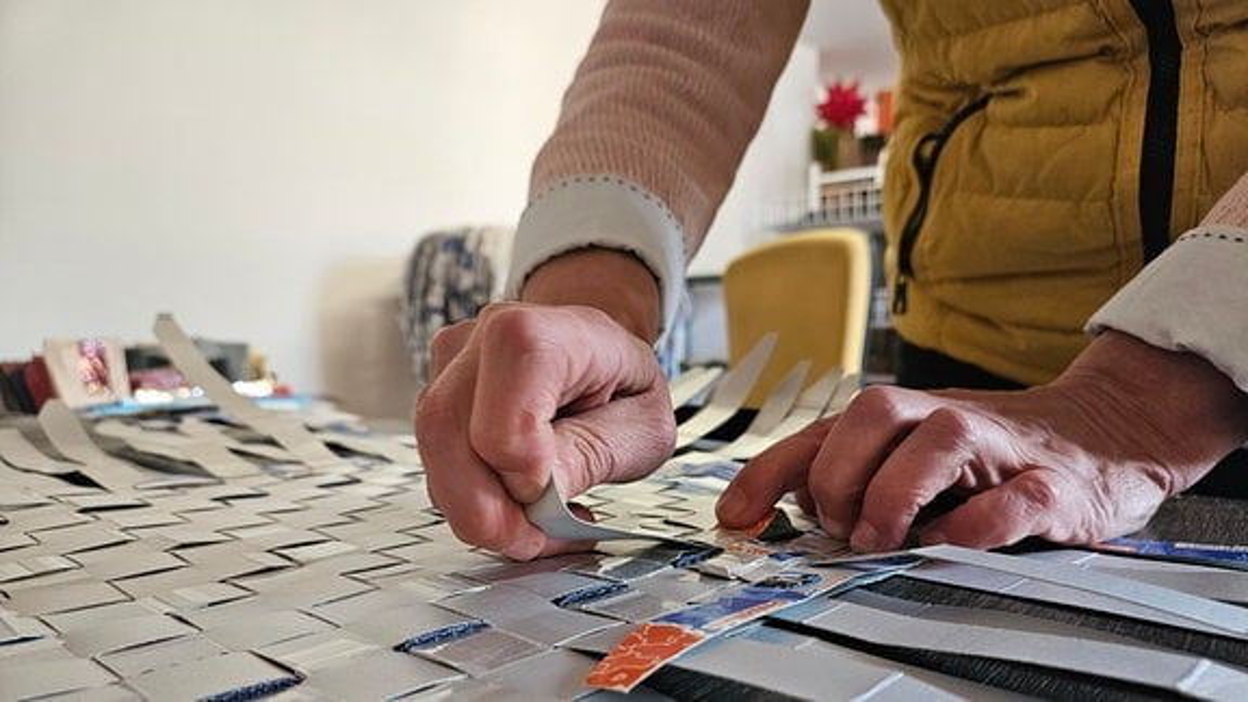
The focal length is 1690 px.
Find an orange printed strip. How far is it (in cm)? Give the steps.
Pixel: (690, 631)
Edges: (586, 679), (815, 575)
Size in pixels = √((815 − 586)² + (679 − 575)²) = 252 px
True size ≈ 8.3 cm
Distance = focal length × true size ÷ size in pixels = 1690 × 8.3 ÷ 252 = 55.7 cm
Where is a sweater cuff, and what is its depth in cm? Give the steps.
Pixel: (601, 228)
Edges: (521, 217), (683, 245)
Size in pixels = √((683 − 521)² + (245 − 217)²) = 164 px
True size ≈ 8.8 cm
Distance = focal length × true size ÷ size in pixels = 1690 × 8.8 ÷ 164 = 90.7 cm
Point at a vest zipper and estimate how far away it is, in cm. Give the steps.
Pixel: (919, 209)
Edges: (893, 313), (967, 105)
Size in pixels = √((967 − 893)² + (313 − 105)²) = 221 px
True size ≈ 13.9 cm
Distance = focal length × true size ÷ size in pixels = 1690 × 13.9 ÷ 221 = 106.3 cm
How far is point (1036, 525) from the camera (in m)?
0.689
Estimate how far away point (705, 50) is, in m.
1.014
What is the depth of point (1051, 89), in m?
0.939
